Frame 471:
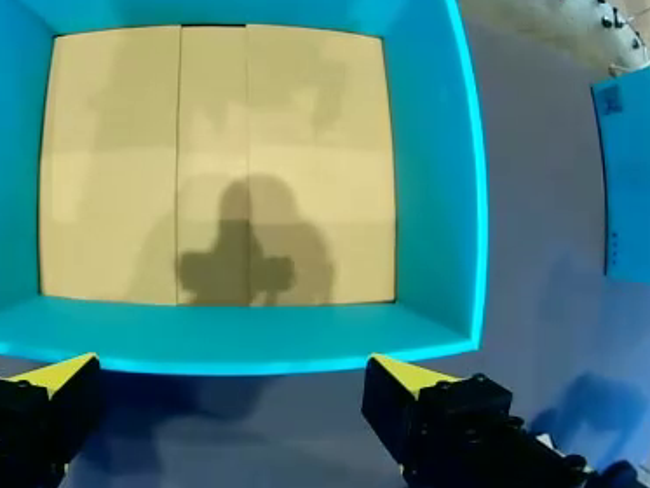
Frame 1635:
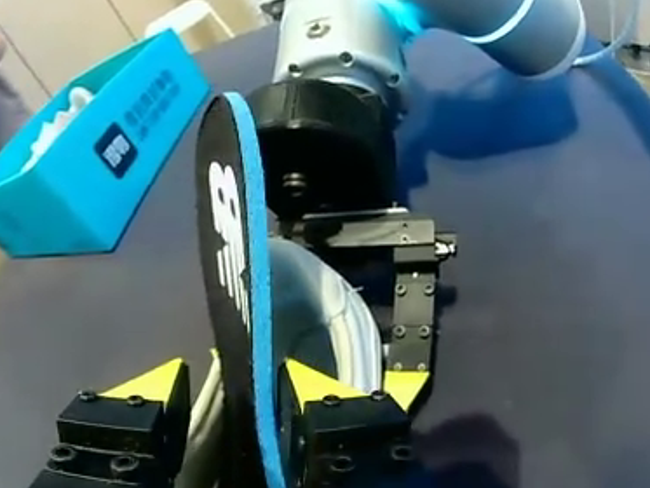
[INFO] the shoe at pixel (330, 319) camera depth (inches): 5.7
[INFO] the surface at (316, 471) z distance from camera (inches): 2.8
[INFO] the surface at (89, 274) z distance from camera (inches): 14.2
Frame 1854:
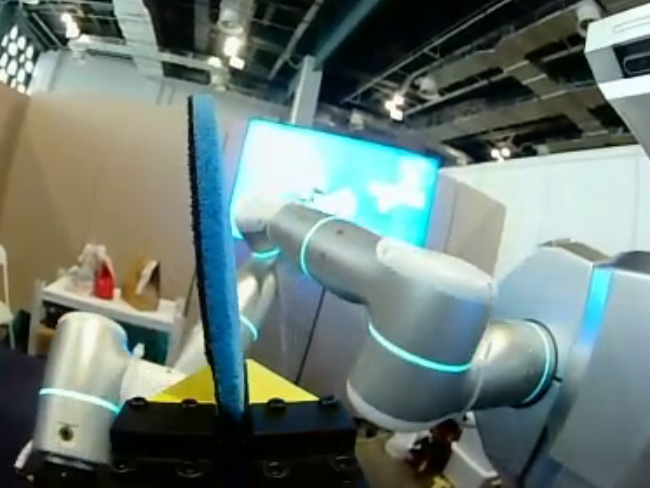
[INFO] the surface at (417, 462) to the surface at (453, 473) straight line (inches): 10.7
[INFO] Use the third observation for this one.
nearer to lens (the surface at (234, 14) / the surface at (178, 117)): surface at (178, 117)
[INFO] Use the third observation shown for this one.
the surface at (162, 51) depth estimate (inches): 217.0
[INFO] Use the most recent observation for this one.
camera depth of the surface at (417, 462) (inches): 82.3
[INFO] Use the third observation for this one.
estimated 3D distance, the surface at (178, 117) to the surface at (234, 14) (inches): 129.5
